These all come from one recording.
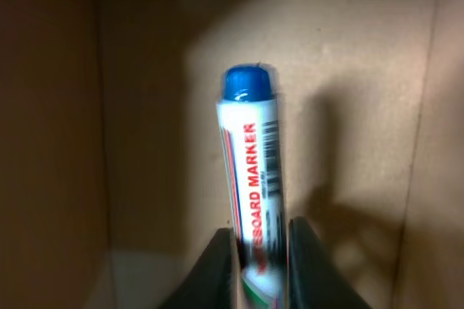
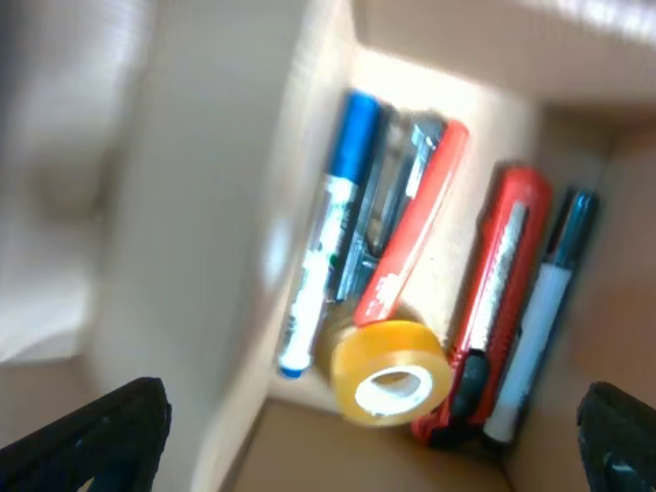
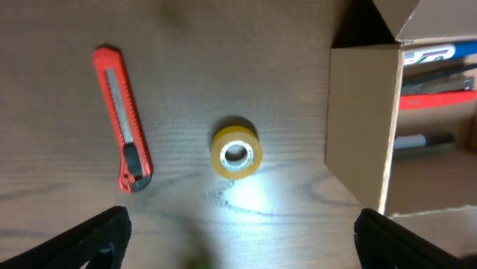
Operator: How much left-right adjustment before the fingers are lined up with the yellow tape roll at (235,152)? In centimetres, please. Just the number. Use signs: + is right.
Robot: -0.6
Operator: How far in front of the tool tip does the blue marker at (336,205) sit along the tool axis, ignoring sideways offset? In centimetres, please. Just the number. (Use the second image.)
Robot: 12.3
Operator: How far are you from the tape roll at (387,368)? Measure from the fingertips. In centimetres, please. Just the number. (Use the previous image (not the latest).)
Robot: 11.2
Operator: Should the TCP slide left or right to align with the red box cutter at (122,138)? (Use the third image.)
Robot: left
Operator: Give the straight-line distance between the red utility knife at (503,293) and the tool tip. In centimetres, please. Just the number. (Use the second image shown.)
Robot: 13.8
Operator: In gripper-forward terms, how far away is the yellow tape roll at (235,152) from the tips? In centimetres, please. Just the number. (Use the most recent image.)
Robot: 16.3
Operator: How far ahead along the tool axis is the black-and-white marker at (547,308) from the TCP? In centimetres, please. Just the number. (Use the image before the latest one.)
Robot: 10.7
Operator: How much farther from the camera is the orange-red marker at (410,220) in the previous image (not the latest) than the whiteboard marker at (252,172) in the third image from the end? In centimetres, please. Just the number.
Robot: 12.8
